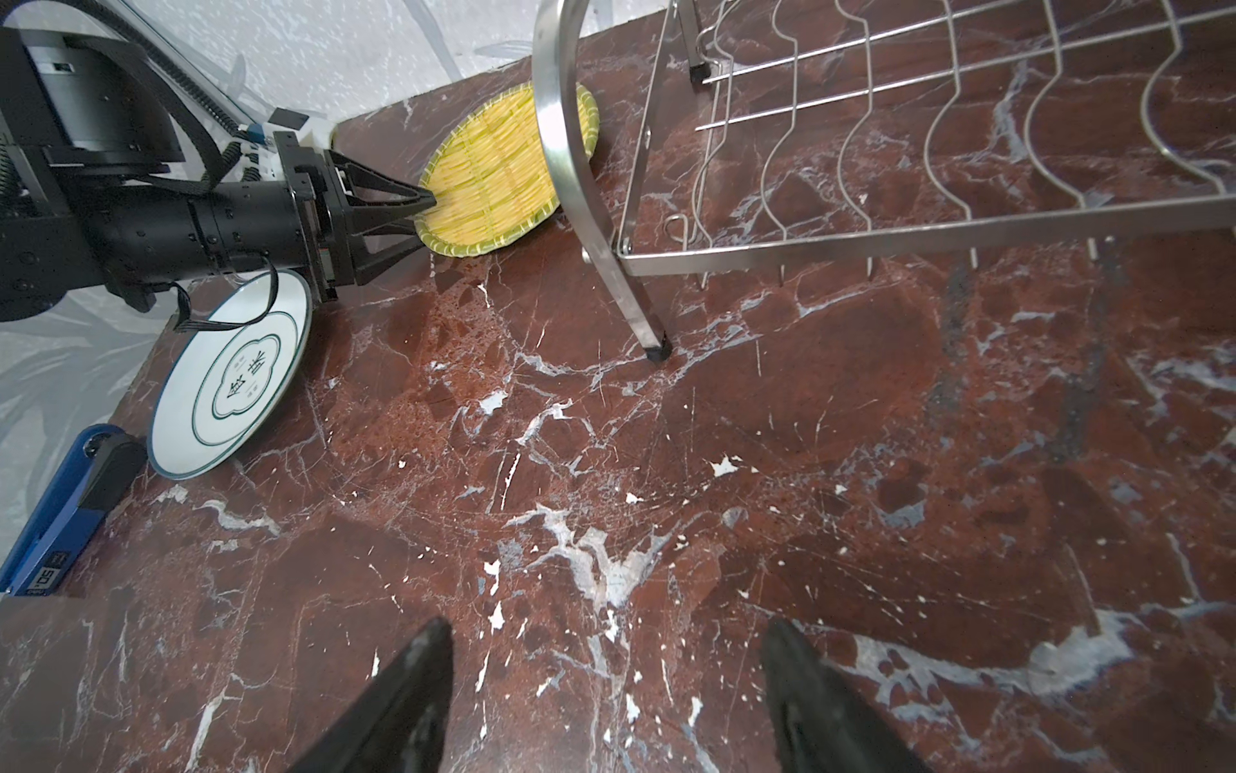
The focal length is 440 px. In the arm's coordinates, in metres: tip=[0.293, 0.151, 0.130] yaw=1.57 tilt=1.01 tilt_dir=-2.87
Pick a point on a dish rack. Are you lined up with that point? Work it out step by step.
Dish rack: pixel (573, 154)
Where the gripper would land, going straight down: (705, 636)
Offset right in the image ≈ -0.006 m
Offset up in the image ≈ 0.146 m
Image right, in the arm's axes = (cos(yaw), sin(yaw)) = (cos(1.57), sin(1.57)) = (0.001, 1.000)
Image up, in the arm's axes = (-sin(yaw), cos(yaw)) = (-1.000, 0.001)
Move = offset right · image right + offset up · image up = -0.006 · (0.001, 1.000) + 0.146 · (-1.000, 0.001) = (-0.146, -0.006) m
Goal = tip + move = (0.293, 0.151) + (-0.146, -0.006) = (0.147, 0.145) m
Distance to move = √((-0.146)² + (-0.006)²) = 0.146 m
Lined up (within 0.02 m)? 0.146 ≥ 0.02, so no
